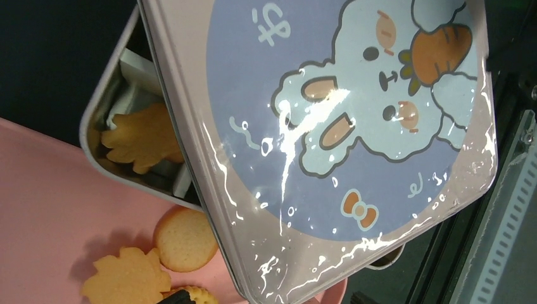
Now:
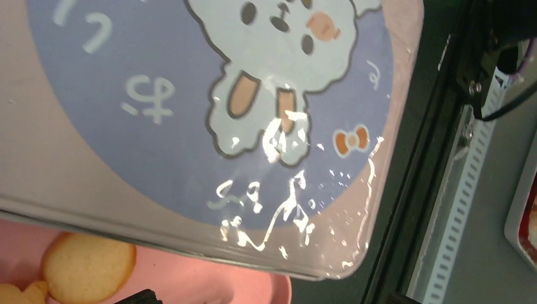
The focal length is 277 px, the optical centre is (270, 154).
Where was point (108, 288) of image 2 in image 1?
[201, 260]
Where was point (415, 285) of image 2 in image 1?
[461, 286]
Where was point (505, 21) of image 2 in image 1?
out of view
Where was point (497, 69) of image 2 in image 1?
out of view
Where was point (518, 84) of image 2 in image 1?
out of view
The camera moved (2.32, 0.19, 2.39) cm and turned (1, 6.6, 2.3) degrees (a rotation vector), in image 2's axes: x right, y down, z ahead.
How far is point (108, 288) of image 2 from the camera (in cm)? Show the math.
Same point in image 1: (201, 260)
Lens distortion: small
Without the rotation = (201, 260) rotated by (-1, -6.6, -2.3) degrees = (170, 273)
Disparity in x = 170 − 108 = 62 px
Pixels from centre = 170 − 270 = -100 px
Depth = (focal length × move right − pixels from centre × move ahead) ÷ disparity = (277 × 2.32 − (-100) × 2.39) ÷ 62 = (642.64 − (-239)) ÷ 62 = 881.64 ÷ 62 = 14.2 cm
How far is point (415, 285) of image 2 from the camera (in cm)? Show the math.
Same point in image 1: (461, 286)
Lens distortion: small
Without the rotation = (461, 286) rotated by (-1, -6.6, -2.3) degrees = (423, 276)
Disparity in y = 276 − 285 = -9 px, too small to triangulate
Depth by eye ≈ 28.0 cm
